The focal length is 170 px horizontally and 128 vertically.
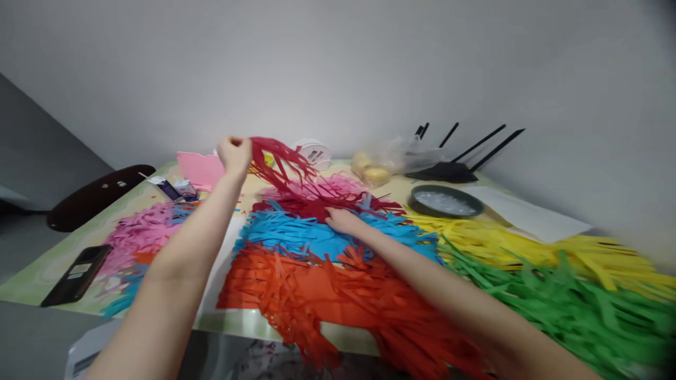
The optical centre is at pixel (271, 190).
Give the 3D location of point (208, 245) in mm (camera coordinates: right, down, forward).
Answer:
(-92, 107, 247)

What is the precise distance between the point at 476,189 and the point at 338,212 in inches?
25.05

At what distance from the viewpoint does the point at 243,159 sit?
30.2 cm

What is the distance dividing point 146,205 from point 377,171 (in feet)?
2.91

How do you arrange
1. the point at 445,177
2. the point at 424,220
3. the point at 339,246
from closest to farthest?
the point at 339,246, the point at 424,220, the point at 445,177

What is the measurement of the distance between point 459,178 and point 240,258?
901 mm

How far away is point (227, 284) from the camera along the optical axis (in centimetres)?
37.5

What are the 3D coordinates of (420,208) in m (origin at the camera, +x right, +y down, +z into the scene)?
(0.444, 0.069, 0.500)

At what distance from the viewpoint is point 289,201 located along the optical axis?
548mm

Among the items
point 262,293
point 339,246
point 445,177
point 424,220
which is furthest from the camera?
point 445,177

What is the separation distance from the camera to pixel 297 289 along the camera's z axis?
0.35 m

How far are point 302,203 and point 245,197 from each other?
9.14 inches

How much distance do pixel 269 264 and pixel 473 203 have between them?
2.055ft

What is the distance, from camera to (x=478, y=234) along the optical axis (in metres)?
0.40

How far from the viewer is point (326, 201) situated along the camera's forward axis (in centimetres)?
51.9

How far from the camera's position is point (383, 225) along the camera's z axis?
17.17 inches

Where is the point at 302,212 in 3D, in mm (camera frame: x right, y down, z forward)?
(95, 89, 521)

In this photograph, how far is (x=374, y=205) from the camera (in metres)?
0.52

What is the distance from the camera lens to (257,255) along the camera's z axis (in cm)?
40.6

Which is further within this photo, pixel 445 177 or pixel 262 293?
pixel 445 177

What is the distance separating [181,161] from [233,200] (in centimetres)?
48.5
